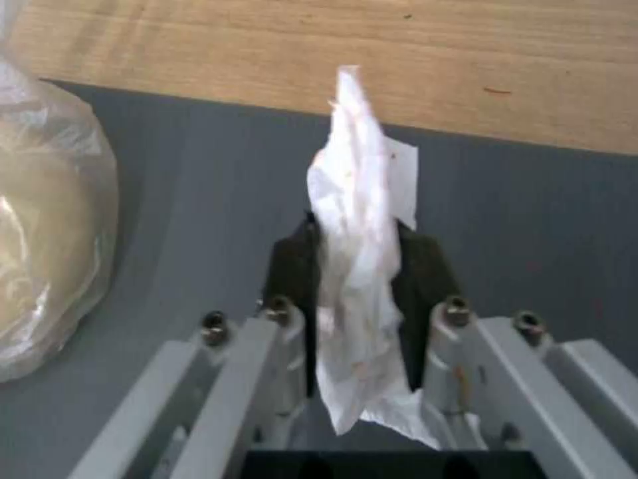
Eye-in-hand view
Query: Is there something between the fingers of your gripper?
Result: Yes, there is.
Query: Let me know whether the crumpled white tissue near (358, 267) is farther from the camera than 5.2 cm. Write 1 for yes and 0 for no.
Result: 1
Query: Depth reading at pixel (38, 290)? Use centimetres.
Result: approximately 10.1 cm
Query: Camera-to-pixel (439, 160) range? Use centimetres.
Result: approximately 13.9 cm
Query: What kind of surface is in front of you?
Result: It is a dark grey mat-like surface with light wood beyond it.
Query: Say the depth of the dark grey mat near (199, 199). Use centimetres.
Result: approximately 13.4 cm
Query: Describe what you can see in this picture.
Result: My gripper is holding a crumpled white tissue over a dark grey surface, with a clear plastic bag holding something pale on the left and light wood along the top.
